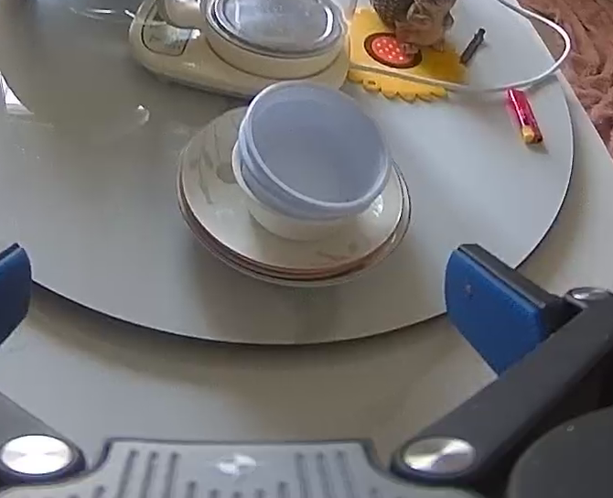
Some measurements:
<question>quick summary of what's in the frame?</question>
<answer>A gripper with blue pads faces a round white surface holding a stack of plates and bowls, with a cream appliance, a yellow mat and a small pink item behind them.</answer>
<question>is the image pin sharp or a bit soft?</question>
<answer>It's a bit soft, with fine detail smeared.</answer>
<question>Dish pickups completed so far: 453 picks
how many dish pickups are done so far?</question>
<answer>453 picks are done so far.</answer>
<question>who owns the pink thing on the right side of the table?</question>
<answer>Can't tell who owns it from a photo.</answer>
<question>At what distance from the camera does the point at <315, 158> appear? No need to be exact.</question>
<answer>55 centimetres or so.</answer>
